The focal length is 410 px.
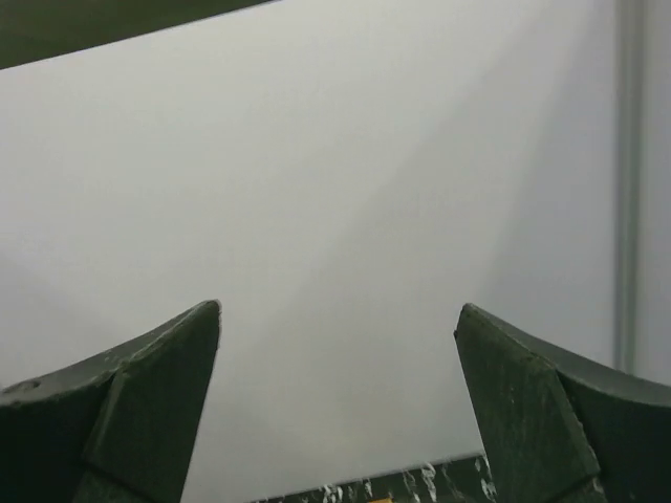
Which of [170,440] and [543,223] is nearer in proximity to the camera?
[170,440]

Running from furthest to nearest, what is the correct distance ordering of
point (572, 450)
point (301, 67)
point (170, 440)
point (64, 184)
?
point (64, 184)
point (301, 67)
point (170, 440)
point (572, 450)

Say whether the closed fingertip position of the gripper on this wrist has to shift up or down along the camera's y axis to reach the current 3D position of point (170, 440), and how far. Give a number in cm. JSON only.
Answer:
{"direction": "down", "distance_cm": 2.8}

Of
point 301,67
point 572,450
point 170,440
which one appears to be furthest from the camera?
point 301,67

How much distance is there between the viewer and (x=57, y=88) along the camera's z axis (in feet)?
1.289

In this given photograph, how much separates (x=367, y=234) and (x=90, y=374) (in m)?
0.378

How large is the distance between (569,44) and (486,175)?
0.473 ft

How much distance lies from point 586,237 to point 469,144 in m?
0.176

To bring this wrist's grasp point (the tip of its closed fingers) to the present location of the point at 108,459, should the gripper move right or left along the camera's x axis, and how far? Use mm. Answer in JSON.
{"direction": "left", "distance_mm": 42}

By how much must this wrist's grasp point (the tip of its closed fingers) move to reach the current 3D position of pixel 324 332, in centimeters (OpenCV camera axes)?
(-1.6, 7.1, 33.7)

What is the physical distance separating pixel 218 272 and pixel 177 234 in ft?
0.198

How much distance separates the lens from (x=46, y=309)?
1.535ft

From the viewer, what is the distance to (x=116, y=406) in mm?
80

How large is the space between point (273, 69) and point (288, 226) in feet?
0.513

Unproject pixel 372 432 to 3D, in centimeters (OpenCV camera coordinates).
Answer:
(4.4, 23.3, 54.0)

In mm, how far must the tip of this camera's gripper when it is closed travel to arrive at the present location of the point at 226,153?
315

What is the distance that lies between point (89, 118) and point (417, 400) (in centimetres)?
48.9

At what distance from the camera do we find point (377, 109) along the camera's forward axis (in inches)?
16.02

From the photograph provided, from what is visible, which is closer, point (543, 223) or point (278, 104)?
point (278, 104)

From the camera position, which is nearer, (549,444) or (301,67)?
(549,444)

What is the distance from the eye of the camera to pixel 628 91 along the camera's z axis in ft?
1.337

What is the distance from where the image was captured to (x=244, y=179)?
42.5 centimetres

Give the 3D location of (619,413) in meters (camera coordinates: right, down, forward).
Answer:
(0.042, 0.024, 0.061)

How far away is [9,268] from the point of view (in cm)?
45.1

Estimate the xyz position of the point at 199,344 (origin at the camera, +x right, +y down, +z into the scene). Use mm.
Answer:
(-43, 27, 126)

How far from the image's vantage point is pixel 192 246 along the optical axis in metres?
0.447

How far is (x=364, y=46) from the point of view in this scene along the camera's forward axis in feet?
1.274
